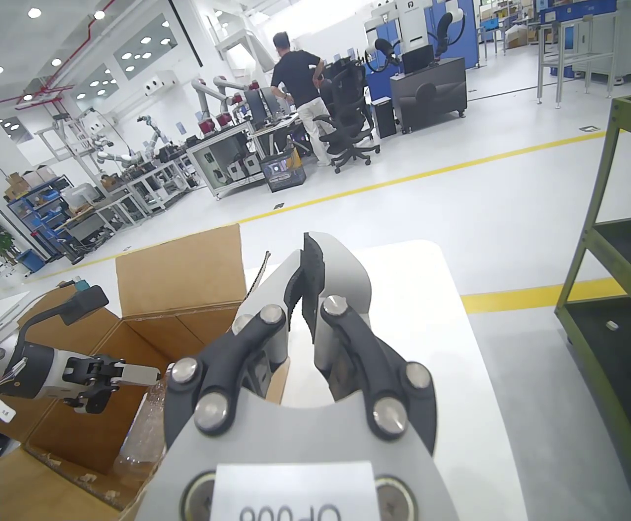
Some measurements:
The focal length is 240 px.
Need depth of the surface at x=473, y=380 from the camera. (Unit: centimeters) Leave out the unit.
30.0

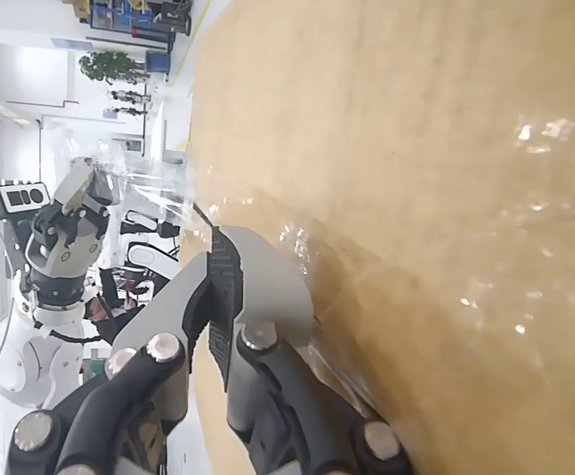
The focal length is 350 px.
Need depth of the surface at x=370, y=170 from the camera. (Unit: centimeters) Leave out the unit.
9.7

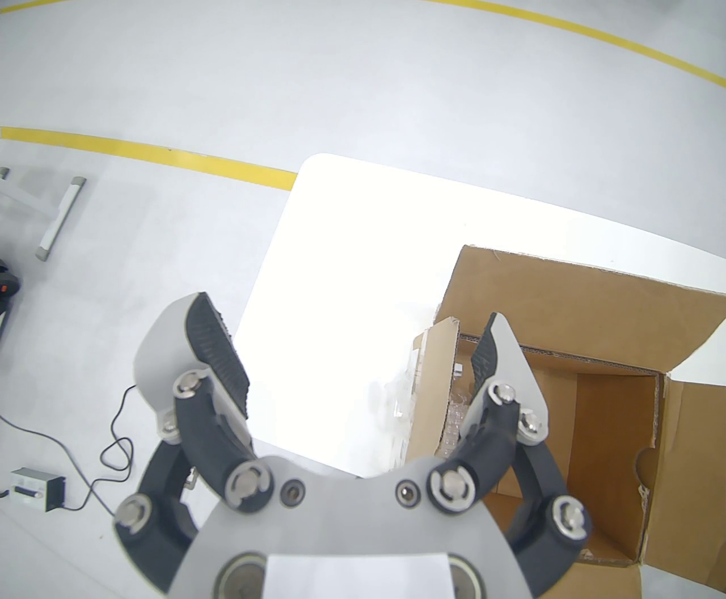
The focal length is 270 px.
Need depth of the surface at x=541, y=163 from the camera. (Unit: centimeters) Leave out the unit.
61.6

